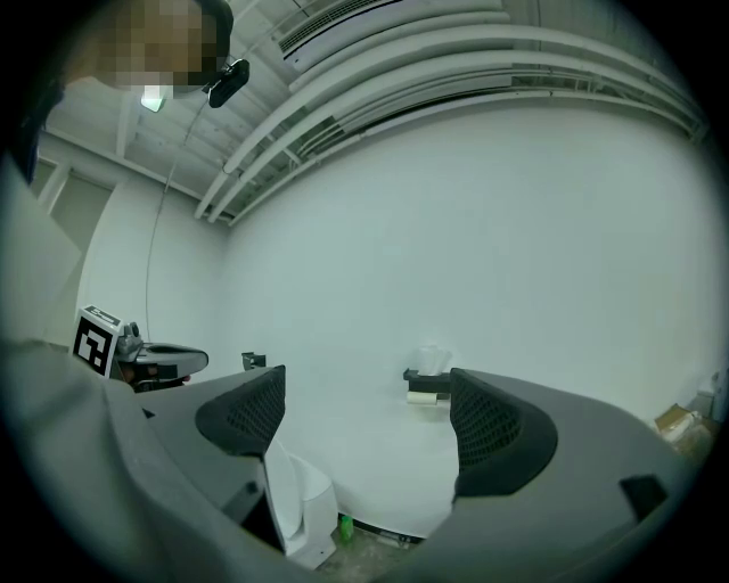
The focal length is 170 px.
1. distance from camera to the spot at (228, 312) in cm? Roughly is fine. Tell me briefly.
Maybe 141 centimeters.
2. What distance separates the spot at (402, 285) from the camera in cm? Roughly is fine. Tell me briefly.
About 70 centimeters.
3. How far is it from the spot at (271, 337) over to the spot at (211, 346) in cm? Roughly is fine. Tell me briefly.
My estimate is 117 centimeters.
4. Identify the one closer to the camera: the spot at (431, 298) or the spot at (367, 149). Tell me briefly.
The spot at (431, 298) is in front.
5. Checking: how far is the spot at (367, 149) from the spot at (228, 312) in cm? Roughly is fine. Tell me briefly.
184 centimeters or so.
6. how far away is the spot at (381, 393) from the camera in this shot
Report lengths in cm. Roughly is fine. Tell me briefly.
It's about 64 centimeters away.
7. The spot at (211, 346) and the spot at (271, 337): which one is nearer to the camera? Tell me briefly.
The spot at (271, 337) is closest.
